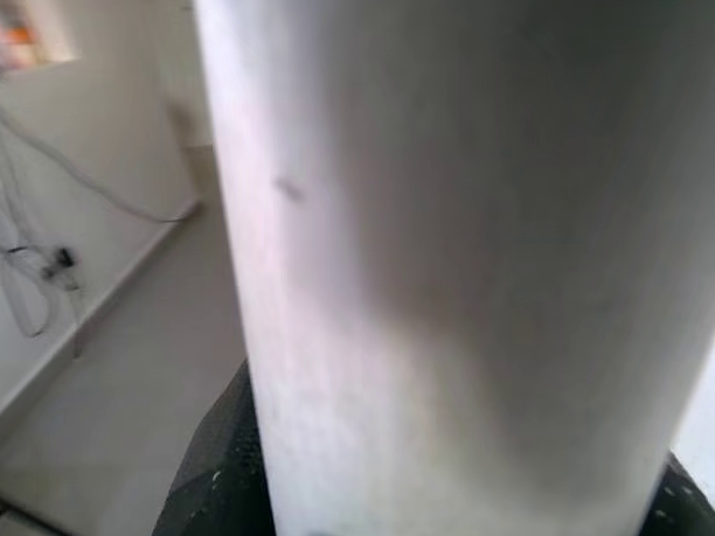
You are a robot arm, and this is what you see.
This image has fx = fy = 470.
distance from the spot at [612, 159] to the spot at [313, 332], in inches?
1.5 in.
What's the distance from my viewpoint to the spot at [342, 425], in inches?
2.2 in.
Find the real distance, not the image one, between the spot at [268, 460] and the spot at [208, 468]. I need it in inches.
0.3 in.
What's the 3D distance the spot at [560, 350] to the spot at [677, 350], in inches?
0.9 in.
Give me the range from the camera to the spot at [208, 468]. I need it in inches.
2.3 in.
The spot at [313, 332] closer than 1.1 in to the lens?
No.
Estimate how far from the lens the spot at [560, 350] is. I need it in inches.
2.0 in.
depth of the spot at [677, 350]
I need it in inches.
2.5 in.
